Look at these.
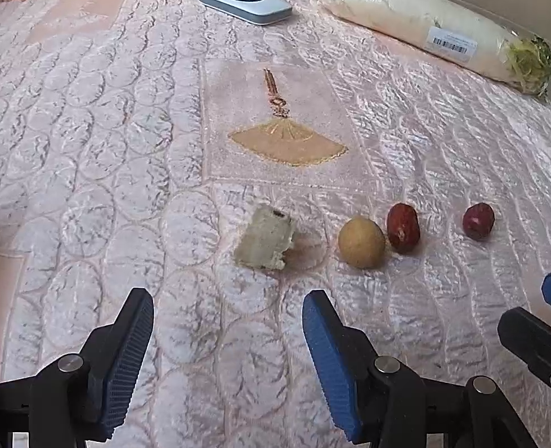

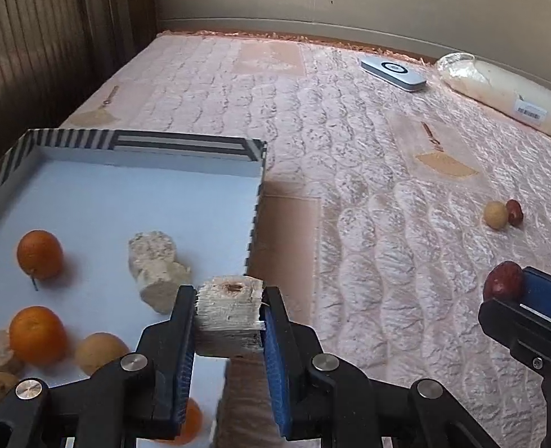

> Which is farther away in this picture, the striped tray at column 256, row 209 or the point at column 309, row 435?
The striped tray at column 256, row 209 sits farther back.
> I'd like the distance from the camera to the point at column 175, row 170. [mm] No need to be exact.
Depth: 277 millimeters.
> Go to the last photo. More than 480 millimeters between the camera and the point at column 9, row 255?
no
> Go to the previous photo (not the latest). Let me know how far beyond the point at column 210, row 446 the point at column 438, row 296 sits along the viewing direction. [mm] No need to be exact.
Roughly 56 millimeters.
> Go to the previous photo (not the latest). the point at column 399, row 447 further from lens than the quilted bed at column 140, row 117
no
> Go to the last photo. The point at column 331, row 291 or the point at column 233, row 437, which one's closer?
The point at column 233, row 437 is closer to the camera.
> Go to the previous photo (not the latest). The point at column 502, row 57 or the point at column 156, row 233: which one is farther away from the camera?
It would be the point at column 502, row 57.
